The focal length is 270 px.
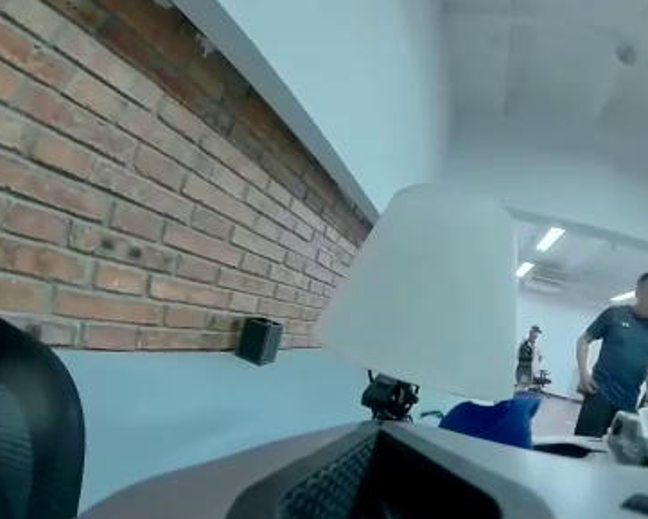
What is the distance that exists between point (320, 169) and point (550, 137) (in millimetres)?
2376

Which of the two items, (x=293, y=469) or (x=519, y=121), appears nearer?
(x=293, y=469)

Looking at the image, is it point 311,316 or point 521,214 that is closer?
point 311,316

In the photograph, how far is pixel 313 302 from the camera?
116.0 cm

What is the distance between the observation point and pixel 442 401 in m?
0.80

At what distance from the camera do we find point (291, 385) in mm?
664

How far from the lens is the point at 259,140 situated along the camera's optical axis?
761 mm

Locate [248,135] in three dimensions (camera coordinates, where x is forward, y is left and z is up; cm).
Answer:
(72.5, 21.1, 33.8)

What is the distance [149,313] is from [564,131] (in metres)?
3.17

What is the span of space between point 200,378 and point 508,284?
0.59 meters

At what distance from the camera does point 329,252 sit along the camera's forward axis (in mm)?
1198

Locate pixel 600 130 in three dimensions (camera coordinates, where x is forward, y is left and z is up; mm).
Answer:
(1651, -2504, 1332)

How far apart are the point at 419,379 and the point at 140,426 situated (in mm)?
385

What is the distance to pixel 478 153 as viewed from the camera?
7.188 ft

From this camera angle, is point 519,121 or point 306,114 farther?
point 519,121

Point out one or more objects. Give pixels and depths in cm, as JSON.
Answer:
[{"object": "cloth", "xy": [496, 419], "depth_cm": 18.0}, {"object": "shade", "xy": [424, 293], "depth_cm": 19.2}]

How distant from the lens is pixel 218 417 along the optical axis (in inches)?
15.88

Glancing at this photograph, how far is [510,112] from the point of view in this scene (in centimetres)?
213.1
